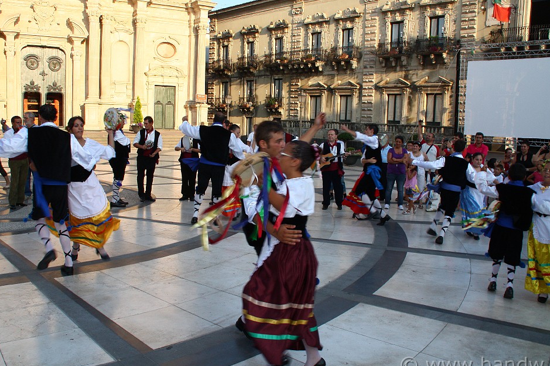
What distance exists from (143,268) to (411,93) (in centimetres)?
2826

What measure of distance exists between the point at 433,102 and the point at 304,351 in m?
28.9

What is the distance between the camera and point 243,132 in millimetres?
42866

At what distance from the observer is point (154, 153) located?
1116 centimetres

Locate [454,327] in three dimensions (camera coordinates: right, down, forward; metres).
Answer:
(1.68, 1.35, 4.67)

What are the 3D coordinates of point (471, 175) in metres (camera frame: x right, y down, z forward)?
(3.28, -0.12, 8.36)

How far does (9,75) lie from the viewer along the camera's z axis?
26301 millimetres

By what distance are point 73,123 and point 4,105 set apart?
22999 mm

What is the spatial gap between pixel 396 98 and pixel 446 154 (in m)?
23.3

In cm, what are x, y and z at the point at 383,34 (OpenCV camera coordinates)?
(714, -971, 3295)

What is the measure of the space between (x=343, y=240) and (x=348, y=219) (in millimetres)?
1958

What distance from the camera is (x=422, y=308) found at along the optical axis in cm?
513

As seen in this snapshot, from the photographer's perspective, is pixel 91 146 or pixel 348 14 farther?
pixel 348 14

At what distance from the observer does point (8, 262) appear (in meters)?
6.41

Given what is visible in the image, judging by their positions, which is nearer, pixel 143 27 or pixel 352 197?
pixel 352 197

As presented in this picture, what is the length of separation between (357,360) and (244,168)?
5.80ft

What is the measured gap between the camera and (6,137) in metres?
6.17

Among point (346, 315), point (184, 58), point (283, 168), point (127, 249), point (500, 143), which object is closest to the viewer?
point (283, 168)

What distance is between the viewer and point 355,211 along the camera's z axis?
10.0 m

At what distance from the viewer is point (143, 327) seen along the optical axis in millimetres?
4506

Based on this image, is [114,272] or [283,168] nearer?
[283,168]

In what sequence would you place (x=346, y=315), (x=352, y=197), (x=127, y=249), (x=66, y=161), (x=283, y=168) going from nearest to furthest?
(x=283, y=168) → (x=346, y=315) → (x=66, y=161) → (x=127, y=249) → (x=352, y=197)

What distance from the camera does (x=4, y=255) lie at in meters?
6.73
